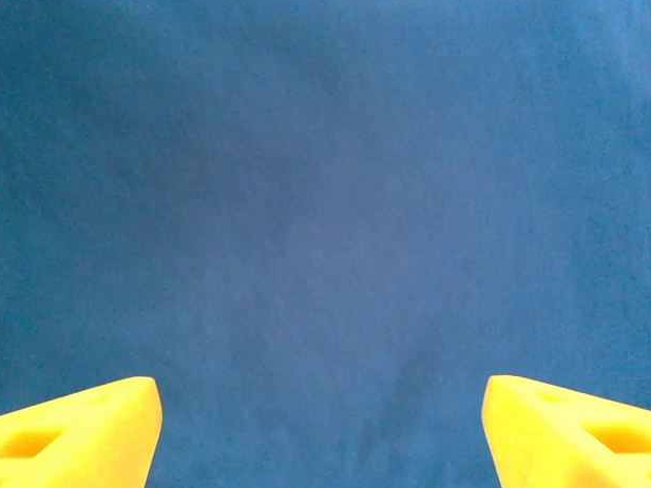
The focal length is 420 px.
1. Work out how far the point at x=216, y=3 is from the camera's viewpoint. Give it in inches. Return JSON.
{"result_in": 9.1}
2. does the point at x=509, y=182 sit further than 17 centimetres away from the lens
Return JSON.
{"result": true}
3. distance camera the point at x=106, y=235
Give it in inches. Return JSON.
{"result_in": 7.7}
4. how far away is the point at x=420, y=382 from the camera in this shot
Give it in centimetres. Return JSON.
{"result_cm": 25.5}
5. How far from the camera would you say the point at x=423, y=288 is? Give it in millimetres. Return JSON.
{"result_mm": 265}
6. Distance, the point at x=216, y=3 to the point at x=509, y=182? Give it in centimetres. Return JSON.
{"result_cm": 23.0}
